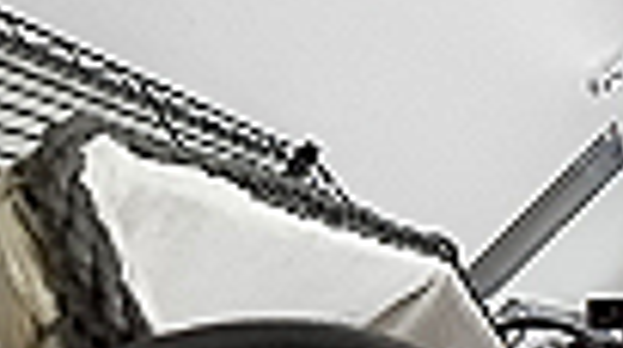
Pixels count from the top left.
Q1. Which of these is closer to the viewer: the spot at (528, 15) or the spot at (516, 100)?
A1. The spot at (528, 15) is closer to the camera.

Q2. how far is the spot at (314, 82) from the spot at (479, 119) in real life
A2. approx 17.5 in

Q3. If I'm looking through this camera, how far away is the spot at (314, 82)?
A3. The depth is 31.9 in.

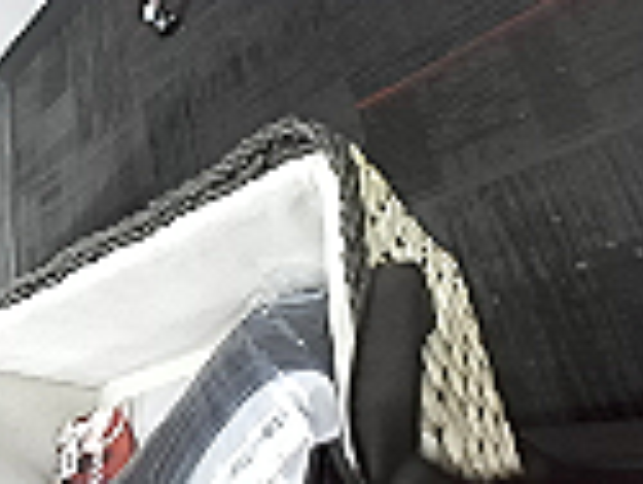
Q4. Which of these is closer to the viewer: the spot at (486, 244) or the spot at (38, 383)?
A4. The spot at (38, 383) is closer to the camera.

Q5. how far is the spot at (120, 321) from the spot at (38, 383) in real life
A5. approx 5.1 in

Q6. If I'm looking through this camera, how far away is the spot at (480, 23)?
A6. The depth is 31.4 in.

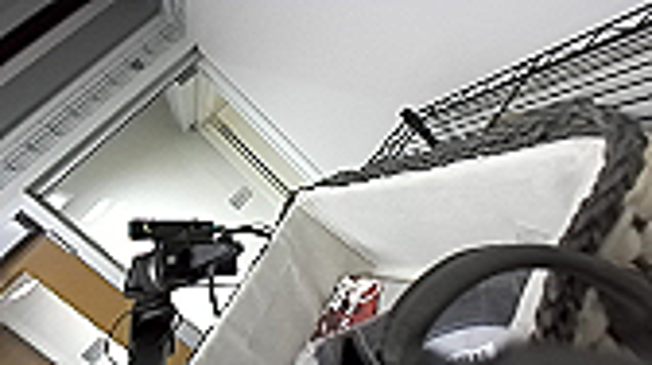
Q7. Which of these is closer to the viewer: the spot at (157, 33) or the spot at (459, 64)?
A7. The spot at (459, 64) is closer to the camera.

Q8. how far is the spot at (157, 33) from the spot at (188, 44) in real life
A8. approx 4.8 in

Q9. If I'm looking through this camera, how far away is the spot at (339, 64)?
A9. The depth is 33.7 in.

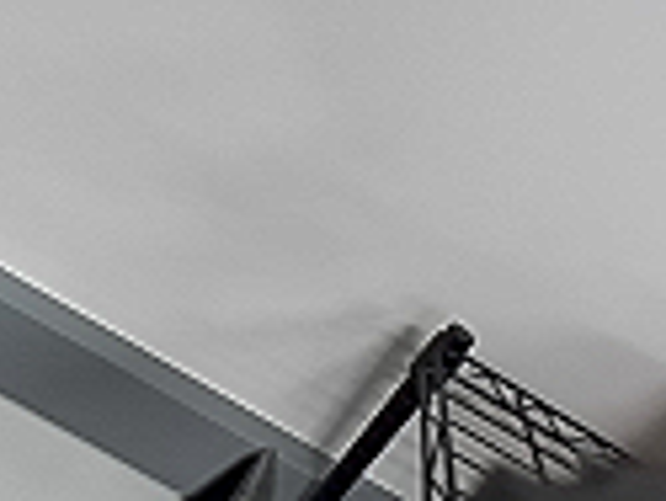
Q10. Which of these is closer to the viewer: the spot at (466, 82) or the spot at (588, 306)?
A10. The spot at (466, 82) is closer to the camera.

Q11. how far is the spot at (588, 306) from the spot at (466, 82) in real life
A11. approx 9.2 in

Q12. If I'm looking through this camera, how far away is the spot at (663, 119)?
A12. The depth is 14.7 in.

